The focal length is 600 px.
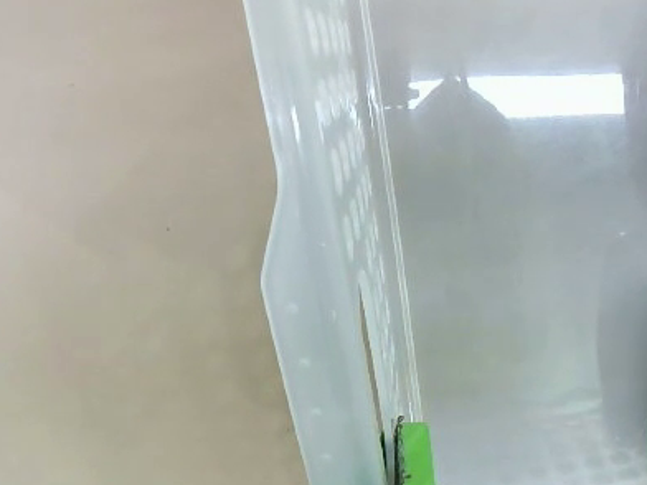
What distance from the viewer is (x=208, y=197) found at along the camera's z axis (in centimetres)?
17.2

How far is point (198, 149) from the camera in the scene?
0.552 feet

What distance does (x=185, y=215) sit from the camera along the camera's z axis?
0.173m

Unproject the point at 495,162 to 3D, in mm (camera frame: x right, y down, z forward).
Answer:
(49, -23, 164)

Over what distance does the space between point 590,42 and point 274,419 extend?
15.4cm

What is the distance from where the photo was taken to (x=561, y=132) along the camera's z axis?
16.1 cm

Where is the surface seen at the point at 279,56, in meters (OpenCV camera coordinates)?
(-0.007, -0.028, 0.087)

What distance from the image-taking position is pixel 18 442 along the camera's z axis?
0.631 feet

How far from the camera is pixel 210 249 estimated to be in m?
0.176

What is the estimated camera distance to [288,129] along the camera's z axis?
0.289ft

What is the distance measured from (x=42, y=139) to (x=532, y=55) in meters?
0.142

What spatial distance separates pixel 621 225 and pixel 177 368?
14.8 cm

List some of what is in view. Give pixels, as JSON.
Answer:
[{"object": "wall", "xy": [334, 205]}]

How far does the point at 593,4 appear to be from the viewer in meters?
0.150

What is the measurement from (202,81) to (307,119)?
3.33 inches

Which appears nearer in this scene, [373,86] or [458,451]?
[373,86]
